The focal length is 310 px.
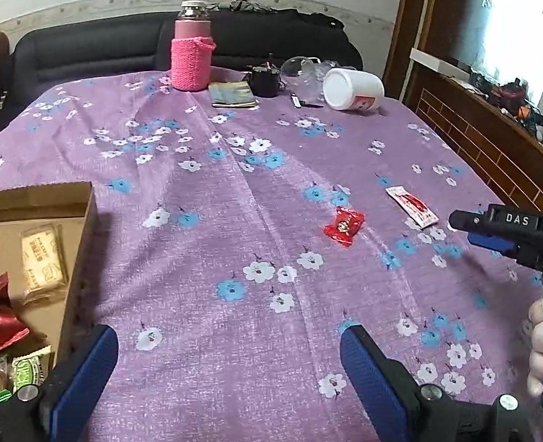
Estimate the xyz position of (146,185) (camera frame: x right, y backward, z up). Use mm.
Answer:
(-135, -313, 40)

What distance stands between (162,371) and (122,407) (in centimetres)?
3.7

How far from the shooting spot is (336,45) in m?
1.421

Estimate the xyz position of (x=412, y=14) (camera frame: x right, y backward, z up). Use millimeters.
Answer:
(814, -1266, 1130)

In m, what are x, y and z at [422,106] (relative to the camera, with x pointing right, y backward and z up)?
(0.734, -1.266, 0.546)

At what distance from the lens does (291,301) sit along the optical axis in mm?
240

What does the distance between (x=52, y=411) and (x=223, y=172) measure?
31.6 centimetres

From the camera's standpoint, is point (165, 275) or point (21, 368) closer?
point (21, 368)

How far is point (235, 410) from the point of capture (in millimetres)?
167

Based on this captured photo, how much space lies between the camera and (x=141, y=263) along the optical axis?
0.770 ft

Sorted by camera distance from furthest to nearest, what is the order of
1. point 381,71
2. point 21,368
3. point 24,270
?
point 381,71 > point 24,270 > point 21,368

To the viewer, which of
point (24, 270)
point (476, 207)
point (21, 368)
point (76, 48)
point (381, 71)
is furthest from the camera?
point (381, 71)

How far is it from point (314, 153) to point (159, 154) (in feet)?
0.689

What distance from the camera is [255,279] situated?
0.820 feet

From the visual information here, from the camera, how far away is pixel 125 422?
0.143 meters

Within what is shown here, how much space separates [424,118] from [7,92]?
207.5 centimetres

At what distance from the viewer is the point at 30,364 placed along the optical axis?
5.23 inches

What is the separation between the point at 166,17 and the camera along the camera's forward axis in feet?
3.918

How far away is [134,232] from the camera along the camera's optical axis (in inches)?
10.15

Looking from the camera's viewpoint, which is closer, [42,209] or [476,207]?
[42,209]

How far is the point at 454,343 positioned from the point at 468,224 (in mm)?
109

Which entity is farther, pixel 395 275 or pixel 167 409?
pixel 395 275

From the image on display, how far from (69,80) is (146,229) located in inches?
55.03
